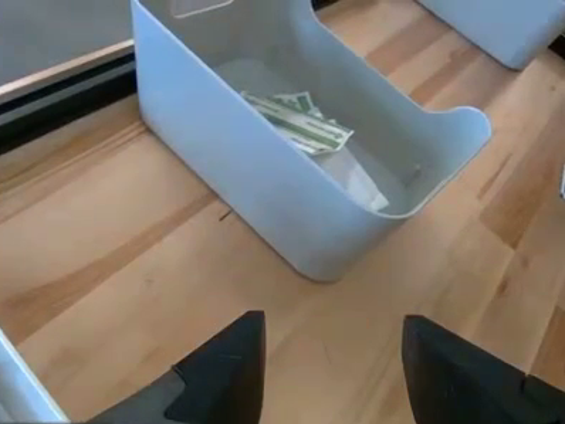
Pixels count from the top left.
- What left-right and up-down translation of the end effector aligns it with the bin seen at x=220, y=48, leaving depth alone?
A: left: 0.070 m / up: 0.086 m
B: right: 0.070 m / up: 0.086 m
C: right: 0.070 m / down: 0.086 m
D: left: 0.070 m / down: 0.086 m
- A
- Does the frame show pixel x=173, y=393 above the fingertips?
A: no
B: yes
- A
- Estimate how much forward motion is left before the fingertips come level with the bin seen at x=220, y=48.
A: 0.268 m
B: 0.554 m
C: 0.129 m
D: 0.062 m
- A
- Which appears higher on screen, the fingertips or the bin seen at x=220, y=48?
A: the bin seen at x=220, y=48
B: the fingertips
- A
